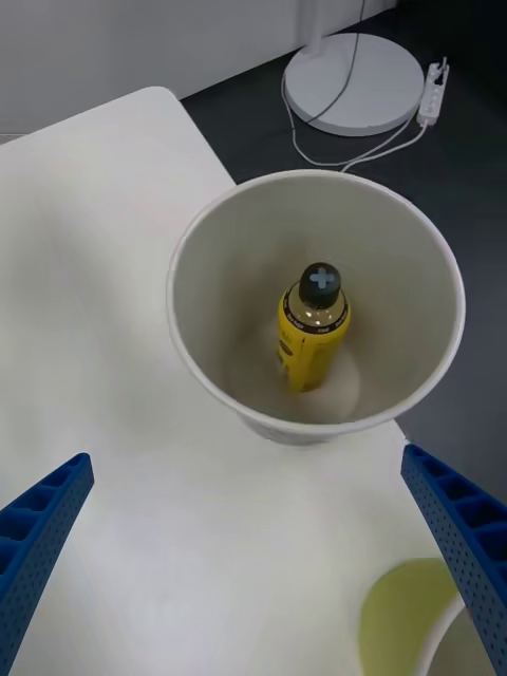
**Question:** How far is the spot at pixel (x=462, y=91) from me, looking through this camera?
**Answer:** approximately 1.69m

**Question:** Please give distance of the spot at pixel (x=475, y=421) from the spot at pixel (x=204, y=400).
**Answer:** approximately 0.98m

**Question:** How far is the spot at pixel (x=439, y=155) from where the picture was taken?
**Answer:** approximately 1.56m

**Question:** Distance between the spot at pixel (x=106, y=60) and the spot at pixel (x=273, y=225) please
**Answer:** approximately 1.47m

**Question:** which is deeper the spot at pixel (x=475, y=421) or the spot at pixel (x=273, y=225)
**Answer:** the spot at pixel (x=475, y=421)

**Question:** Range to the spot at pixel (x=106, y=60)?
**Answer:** approximately 1.43m

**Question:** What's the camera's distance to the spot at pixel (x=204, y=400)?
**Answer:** approximately 0.50m

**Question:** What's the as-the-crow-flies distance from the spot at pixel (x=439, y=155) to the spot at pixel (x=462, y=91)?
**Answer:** approximately 0.38m

